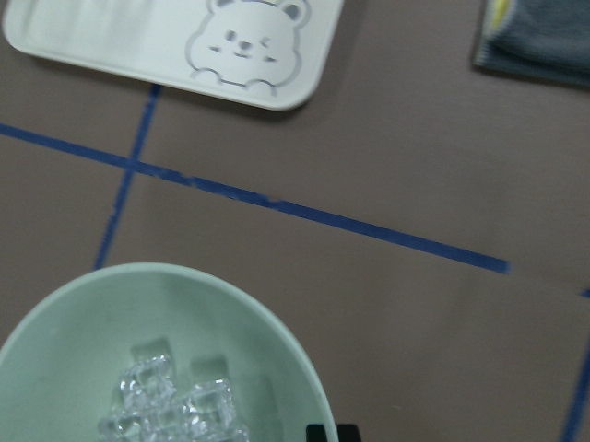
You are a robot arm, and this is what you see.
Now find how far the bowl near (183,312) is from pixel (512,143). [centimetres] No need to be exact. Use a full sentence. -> Pixel (512,143) and the bowl near (183,312) sit about 27 centimetres from each other.
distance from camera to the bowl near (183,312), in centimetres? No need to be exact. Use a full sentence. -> Measured from the camera, the bowl near (183,312) is 19 centimetres away.
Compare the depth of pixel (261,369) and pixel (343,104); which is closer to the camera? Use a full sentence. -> Between pixel (261,369) and pixel (343,104), the one closer to the camera is pixel (261,369).
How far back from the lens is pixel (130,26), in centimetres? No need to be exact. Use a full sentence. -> The z-distance from the camera to pixel (130,26) is 38 centimetres.
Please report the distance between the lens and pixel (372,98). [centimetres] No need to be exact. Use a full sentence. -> Pixel (372,98) is at a depth of 34 centimetres.
